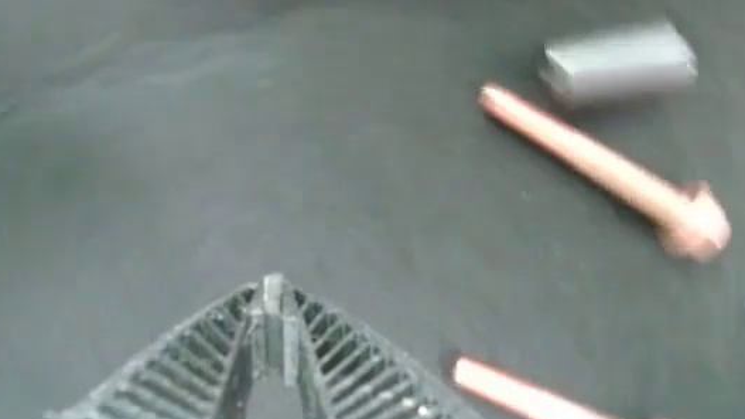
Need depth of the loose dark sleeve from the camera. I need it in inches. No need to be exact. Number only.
7
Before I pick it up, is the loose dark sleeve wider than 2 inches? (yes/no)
No
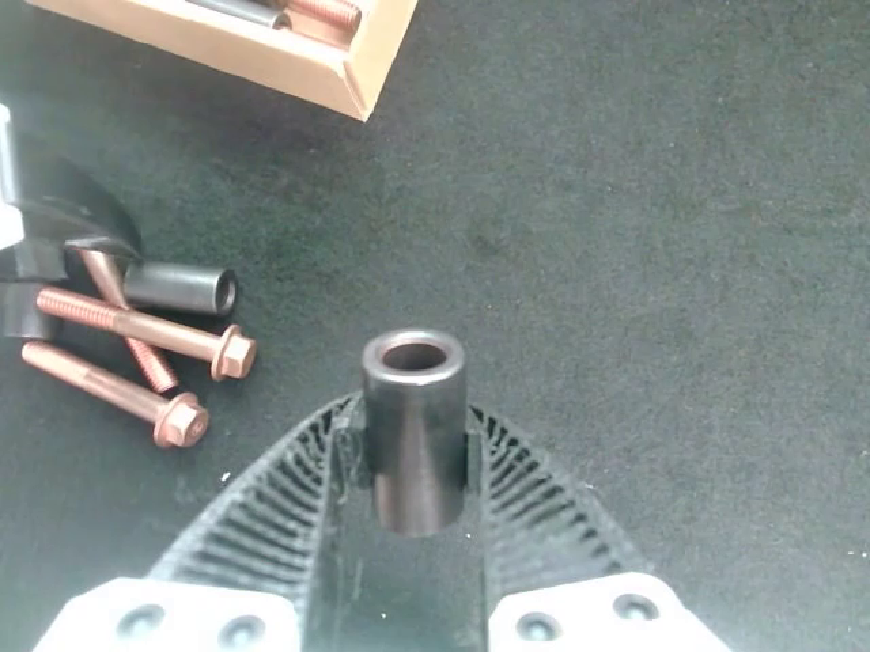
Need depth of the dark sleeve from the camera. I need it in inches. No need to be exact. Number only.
4
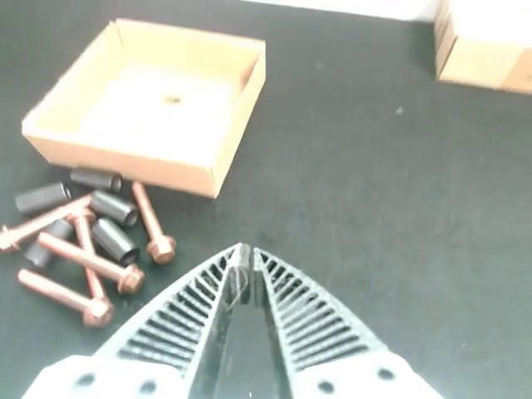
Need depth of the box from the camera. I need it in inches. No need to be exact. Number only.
13
